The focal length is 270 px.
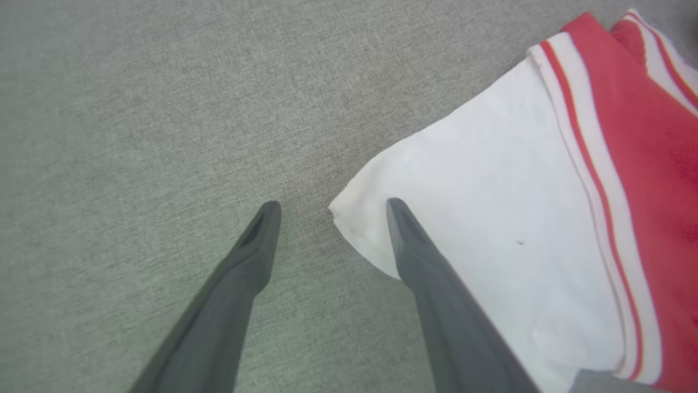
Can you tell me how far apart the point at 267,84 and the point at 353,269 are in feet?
0.33

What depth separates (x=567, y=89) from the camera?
122 mm

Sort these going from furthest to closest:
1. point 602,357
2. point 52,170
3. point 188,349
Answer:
point 52,170
point 602,357
point 188,349

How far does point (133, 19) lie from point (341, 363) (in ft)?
0.72

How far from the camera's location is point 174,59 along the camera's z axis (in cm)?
14.3

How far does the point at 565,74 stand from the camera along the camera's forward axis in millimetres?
120

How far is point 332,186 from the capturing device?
126 millimetres

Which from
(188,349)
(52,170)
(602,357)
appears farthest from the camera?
(52,170)

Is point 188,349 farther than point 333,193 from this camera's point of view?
No

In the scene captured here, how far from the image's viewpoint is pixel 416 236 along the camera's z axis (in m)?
0.08

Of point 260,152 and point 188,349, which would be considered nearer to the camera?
point 188,349

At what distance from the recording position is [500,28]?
142 mm

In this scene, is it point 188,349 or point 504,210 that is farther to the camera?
point 504,210

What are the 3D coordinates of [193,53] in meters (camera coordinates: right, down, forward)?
(-0.085, -0.074, 0.143)

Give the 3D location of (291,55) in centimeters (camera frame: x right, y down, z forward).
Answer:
(-3.0, -7.0, 14.0)

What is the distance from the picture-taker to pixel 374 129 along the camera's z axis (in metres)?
0.13

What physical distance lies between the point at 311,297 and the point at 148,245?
0.264 feet

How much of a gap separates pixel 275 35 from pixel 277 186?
84mm

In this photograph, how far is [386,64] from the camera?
138 mm

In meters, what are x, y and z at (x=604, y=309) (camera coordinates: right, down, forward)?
(0.109, 0.052, 0.108)

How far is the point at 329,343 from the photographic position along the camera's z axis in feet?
0.38

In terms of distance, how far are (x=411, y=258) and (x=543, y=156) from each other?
9.3cm

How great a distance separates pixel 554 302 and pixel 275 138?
0.15m
